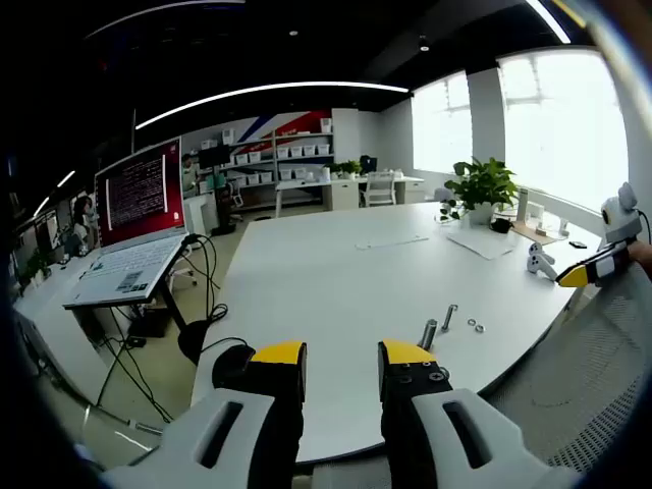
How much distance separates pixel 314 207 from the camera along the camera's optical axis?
502.7cm

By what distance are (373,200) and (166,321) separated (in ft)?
10.605

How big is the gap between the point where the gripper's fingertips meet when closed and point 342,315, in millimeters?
325

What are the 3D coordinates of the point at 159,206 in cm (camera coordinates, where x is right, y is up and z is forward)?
(-44.9, 10.2, 39.0)

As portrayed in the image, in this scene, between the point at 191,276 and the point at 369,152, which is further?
the point at 369,152

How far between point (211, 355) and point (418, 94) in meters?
5.448

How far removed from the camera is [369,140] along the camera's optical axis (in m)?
5.819

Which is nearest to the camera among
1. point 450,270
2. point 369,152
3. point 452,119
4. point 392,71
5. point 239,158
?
point 450,270

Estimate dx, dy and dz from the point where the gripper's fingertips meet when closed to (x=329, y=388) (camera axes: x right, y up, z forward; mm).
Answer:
(-12, -161, 148)

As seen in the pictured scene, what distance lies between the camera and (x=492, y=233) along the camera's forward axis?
2.749ft

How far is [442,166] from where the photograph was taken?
141.71 inches

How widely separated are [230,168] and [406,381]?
617.7 centimetres

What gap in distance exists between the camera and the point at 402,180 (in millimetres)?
3272

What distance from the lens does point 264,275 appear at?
60.8 cm

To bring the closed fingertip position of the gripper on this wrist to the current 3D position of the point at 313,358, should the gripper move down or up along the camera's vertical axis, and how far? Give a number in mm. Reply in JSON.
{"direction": "down", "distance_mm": 139}

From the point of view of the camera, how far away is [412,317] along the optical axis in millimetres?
411

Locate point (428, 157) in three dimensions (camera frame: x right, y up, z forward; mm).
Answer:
(1871, 1886, 3969)

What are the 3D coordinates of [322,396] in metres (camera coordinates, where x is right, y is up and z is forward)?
(-0.025, -0.218, 0.259)

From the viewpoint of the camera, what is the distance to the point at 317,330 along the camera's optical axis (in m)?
0.395

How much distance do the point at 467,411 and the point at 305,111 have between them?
6.465 m

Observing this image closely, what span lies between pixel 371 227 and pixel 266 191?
510.6 centimetres

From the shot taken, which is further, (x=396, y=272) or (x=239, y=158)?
(x=239, y=158)

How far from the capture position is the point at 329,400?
0.252m

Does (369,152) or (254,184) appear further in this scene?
(369,152)

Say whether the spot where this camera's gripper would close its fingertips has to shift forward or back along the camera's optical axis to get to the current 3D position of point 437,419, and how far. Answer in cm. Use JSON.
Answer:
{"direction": "back", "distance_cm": 7.9}

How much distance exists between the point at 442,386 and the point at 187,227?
3814 millimetres

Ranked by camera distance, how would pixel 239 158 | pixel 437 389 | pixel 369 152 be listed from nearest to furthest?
pixel 437 389, pixel 239 158, pixel 369 152
